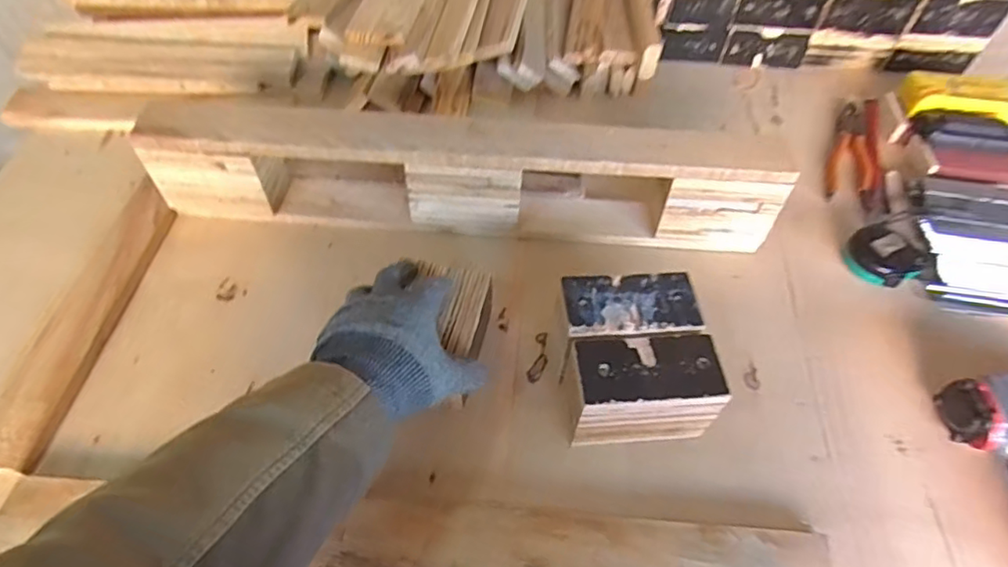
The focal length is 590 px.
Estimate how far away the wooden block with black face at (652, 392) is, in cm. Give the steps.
Edge pixels: (575, 399), (730, 393)
Physical size across the line of sight ≈ 13.4 cm
Size in pixels = sqrt((730 - 575)^2 + (399 - 393)^2) = 155 px
Depth = focal length * physical size / size in pixels = 590 * 13.4 / 155 = 51.0 cm
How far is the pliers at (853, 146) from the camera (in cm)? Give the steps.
Edge pixels: (876, 99), (859, 202)
Physical size across the line of sight ≈ 13.6 cm
Size in pixels = sqrt((876 - 859)^2 + (202 - 99)^2) = 104 px
Depth = focal length * physical size / size in pixels = 590 * 13.6 / 104 = 77.2 cm
